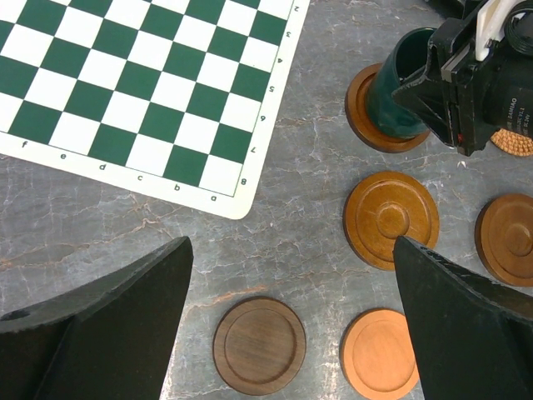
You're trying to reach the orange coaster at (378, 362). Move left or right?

Confirmed: right.

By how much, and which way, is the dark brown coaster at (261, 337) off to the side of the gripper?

0.033 meters left, approximately.

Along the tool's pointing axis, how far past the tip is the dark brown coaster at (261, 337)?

Around 0.039 meters to go.

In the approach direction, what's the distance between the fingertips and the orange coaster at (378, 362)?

0.025 meters ahead.

